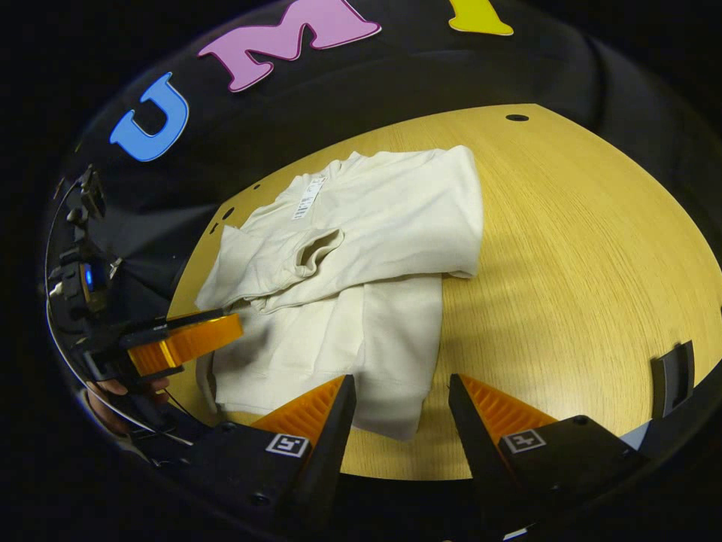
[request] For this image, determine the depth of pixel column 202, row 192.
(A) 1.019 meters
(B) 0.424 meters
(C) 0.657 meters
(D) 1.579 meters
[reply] C
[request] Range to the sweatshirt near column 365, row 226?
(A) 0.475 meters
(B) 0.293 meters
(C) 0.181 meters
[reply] B
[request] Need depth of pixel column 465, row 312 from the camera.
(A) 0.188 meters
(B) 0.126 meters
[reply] A
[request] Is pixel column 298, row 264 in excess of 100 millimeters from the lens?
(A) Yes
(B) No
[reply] A
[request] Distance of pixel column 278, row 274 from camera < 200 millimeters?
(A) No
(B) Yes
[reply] A
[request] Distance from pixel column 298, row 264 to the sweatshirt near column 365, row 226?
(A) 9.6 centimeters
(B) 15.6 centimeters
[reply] A
